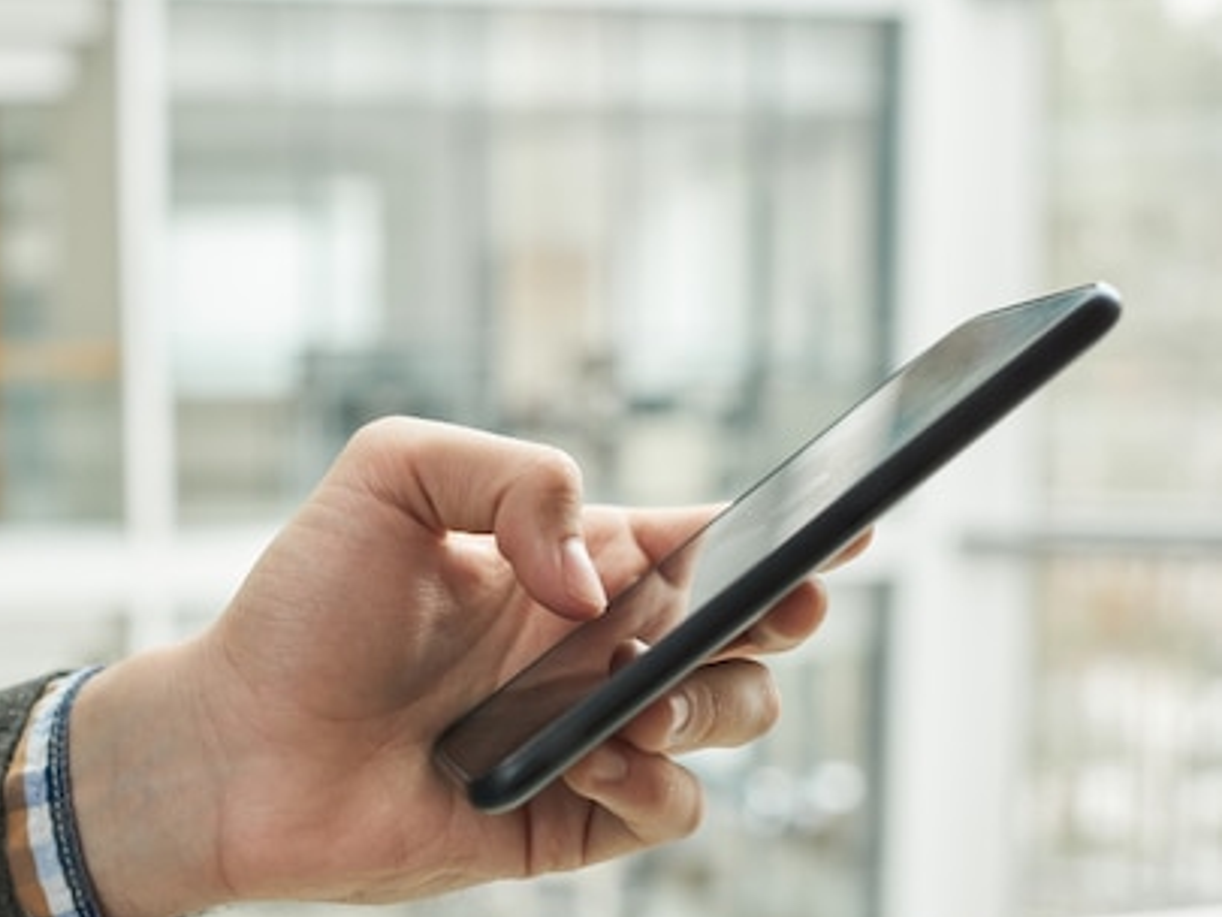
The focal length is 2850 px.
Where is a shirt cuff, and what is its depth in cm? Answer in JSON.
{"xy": [67, 912], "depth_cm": 54.2}
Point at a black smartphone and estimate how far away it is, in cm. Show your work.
Position in the image: (761, 544)
Edge pixels: (460, 779), (1099, 285)
Apparent size = √((1099 − 460)² + (779 − 285)²) = 808 px
True size ≈ 13.6 cm
Distance = focal length × true size ÷ apparent size = 2850 × 13.6 ÷ 808 = 48.0 cm
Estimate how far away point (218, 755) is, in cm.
54.5
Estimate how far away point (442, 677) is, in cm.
55.4
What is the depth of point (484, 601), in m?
0.555
